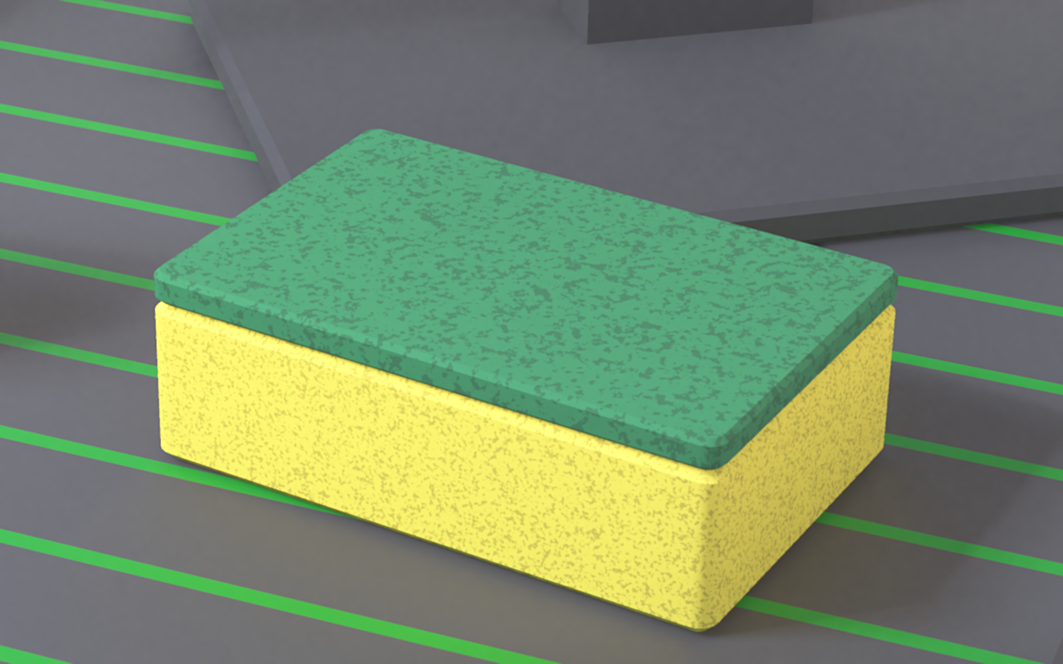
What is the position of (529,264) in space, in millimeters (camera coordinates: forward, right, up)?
(548, 0, 12)

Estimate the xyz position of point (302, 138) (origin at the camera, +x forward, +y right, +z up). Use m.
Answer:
(0.658, -0.049, 0.042)

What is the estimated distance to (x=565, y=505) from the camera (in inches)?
20.27

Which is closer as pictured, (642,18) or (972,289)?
(972,289)

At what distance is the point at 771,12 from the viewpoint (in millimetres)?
715

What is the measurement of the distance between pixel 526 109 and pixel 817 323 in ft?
0.52

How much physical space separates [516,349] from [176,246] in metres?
0.14

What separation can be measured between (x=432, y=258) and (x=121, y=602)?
0.08 metres

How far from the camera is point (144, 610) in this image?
517 mm

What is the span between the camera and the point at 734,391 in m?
0.51

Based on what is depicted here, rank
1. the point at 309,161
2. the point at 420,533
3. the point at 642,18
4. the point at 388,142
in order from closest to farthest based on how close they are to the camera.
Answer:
1. the point at 420,533
2. the point at 388,142
3. the point at 309,161
4. the point at 642,18

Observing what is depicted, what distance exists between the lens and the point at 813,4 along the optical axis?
730mm

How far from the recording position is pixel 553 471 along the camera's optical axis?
0.51 m

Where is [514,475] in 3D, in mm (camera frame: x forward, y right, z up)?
(518, -3, -24)

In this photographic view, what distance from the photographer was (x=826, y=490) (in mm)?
544

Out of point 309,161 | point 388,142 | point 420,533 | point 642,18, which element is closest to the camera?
point 420,533

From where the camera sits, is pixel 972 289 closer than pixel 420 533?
No

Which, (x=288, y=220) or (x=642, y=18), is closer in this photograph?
(x=288, y=220)

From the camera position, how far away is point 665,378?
1.681ft

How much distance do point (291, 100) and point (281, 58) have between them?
2.3 centimetres

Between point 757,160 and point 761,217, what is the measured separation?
0.078 ft

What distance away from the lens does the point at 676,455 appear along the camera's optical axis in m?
0.50
